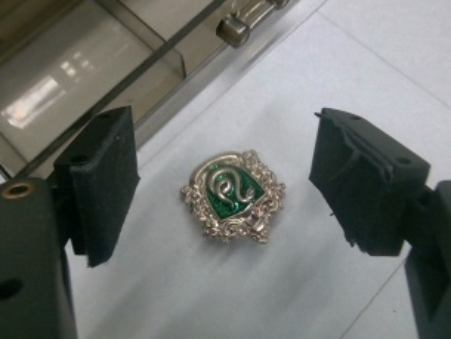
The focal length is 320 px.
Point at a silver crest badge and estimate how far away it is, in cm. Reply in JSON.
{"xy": [232, 194], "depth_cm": 11.7}
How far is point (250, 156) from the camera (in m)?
0.12
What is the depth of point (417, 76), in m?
0.14
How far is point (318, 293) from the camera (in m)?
0.12
